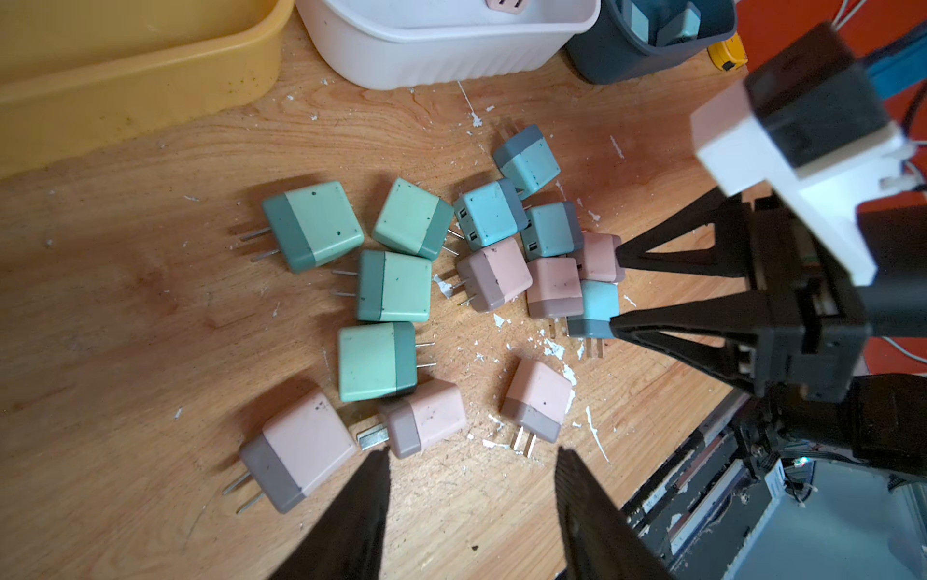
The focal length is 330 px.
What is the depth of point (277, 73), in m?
0.201
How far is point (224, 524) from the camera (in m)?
0.173
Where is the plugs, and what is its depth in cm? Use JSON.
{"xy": [395, 286], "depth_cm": 20.4}
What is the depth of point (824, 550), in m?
0.417
